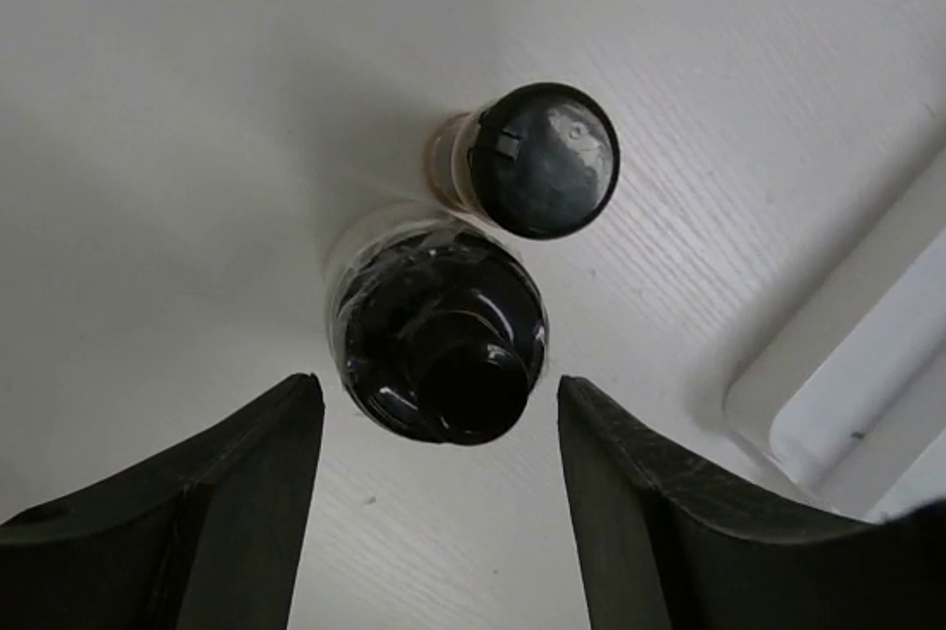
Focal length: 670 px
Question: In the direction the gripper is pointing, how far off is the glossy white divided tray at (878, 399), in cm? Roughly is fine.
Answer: 10 centimeters.

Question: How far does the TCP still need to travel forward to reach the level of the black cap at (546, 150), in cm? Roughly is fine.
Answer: 6 centimeters.

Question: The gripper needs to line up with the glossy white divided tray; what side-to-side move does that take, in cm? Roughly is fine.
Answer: Right 21 centimeters.

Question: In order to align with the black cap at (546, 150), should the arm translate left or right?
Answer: Right.

